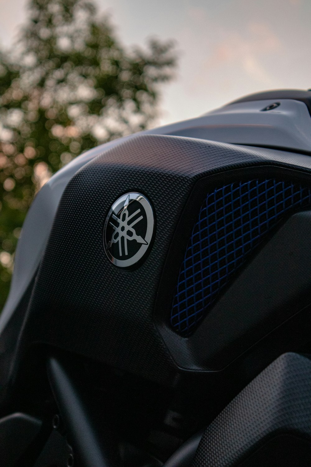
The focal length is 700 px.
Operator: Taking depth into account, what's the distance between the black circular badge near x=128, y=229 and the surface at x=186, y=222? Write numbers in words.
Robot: four centimetres
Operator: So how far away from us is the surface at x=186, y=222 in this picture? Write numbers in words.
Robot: forty-eight centimetres
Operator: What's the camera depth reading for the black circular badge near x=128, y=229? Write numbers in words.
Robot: fifty centimetres
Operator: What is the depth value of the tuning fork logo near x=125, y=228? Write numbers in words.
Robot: fifty centimetres
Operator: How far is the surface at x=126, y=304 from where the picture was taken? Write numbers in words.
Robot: fifty centimetres
